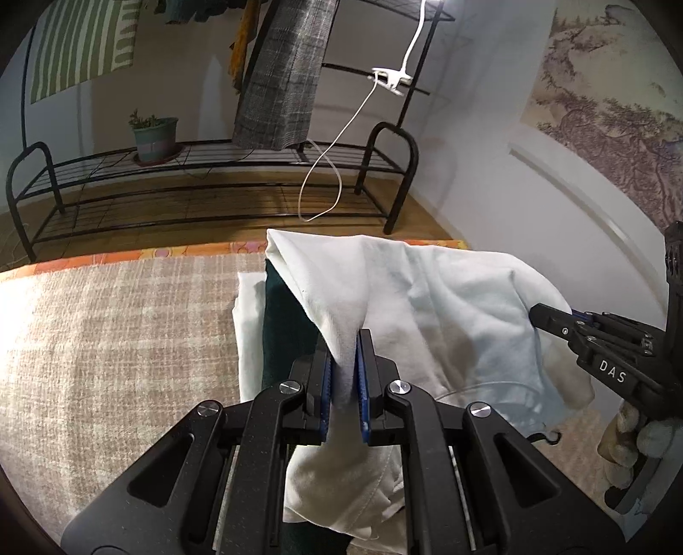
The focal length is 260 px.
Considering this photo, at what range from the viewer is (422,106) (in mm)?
1127

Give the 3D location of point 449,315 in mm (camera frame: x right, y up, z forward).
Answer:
(73, -31, 170)

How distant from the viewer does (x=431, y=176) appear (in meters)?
1.208

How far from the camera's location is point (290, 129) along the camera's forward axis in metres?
0.552

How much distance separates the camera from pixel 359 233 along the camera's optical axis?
94.4 cm

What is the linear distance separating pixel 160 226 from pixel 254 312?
771mm

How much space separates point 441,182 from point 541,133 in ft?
1.861

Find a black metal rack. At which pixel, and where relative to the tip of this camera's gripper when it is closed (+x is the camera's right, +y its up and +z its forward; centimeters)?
[205,188], offset (-54.0, 35.6, 76.9)

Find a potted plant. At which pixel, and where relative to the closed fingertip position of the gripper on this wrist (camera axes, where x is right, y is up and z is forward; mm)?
[154,137], offset (-533, 410, 400)

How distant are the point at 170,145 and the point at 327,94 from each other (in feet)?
2.454

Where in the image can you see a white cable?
[329,171]

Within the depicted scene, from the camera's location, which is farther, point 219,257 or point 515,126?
point 515,126

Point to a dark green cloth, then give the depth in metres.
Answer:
(284, 325), 0.152 metres

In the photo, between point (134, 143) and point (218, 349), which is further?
point (134, 143)

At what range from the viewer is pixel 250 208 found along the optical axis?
89.4 cm

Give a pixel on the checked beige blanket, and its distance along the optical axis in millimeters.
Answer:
[120,325], 172 millimeters

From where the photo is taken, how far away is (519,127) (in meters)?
0.701

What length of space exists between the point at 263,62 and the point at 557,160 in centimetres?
88.8

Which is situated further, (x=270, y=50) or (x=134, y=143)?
(x=134, y=143)

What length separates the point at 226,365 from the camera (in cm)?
18.1

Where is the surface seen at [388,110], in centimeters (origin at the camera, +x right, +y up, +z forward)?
(22.6, 79.8, 113.4)

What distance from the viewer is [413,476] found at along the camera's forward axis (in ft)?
0.147

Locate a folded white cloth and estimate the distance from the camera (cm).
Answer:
(248, 325), 17.7 cm
